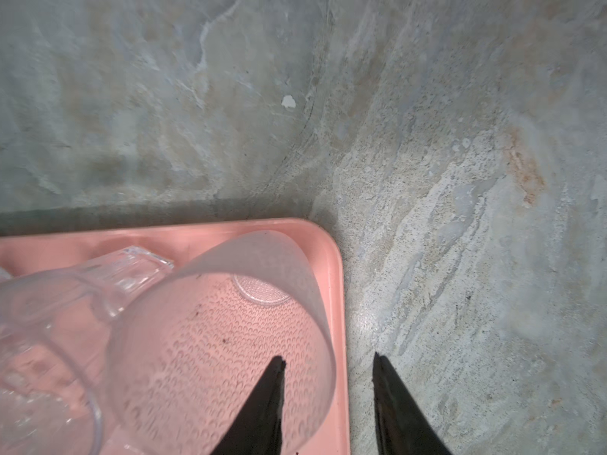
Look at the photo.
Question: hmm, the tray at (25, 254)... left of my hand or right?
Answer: Left.

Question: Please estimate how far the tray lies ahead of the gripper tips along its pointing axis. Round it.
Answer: 3 inches.

